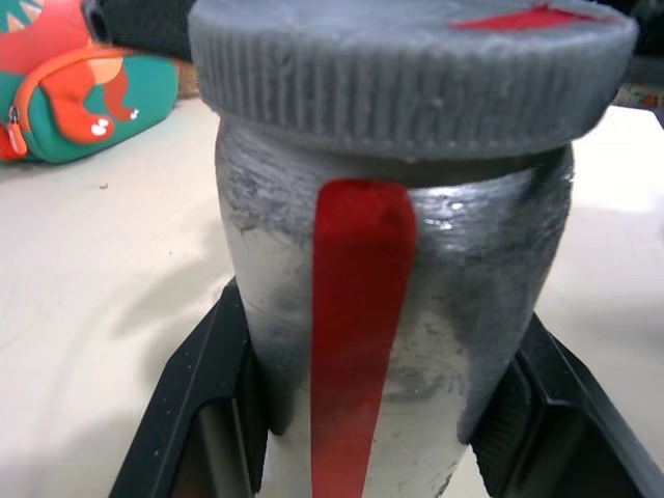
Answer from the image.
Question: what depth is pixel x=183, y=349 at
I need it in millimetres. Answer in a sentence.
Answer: The depth of pixel x=183, y=349 is 65 mm.

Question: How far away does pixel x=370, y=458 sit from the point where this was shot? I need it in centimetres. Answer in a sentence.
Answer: The camera is separated from pixel x=370, y=458 by 6.6 cm.

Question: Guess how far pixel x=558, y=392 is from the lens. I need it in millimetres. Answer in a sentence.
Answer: The distance between the lens and pixel x=558, y=392 is 58 mm.

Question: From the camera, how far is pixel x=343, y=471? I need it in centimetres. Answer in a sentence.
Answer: Measured from the camera, pixel x=343, y=471 is 6.8 cm away.

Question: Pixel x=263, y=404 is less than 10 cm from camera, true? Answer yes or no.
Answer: Yes.

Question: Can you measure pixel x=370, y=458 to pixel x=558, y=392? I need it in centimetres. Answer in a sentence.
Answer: A straight line from pixel x=370, y=458 to pixel x=558, y=392 would be 3.1 cm long.

